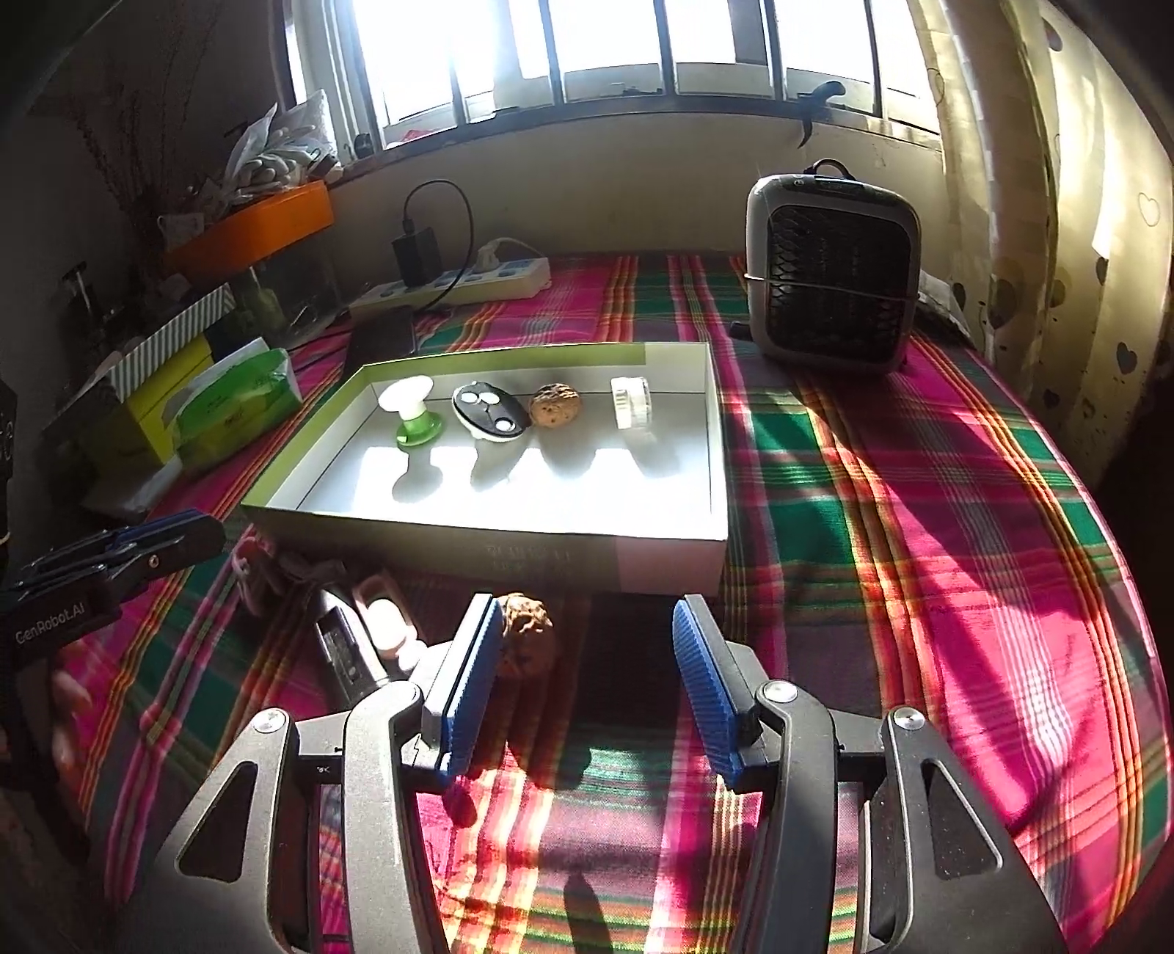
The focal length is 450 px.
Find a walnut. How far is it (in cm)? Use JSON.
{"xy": [556, 405], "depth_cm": 24.2}
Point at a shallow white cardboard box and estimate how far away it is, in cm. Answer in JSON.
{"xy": [585, 505], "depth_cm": 21.5}
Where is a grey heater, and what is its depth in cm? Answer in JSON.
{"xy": [833, 249], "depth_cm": 21.7}
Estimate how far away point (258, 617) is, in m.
0.187
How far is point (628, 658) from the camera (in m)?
0.158
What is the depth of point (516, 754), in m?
0.135
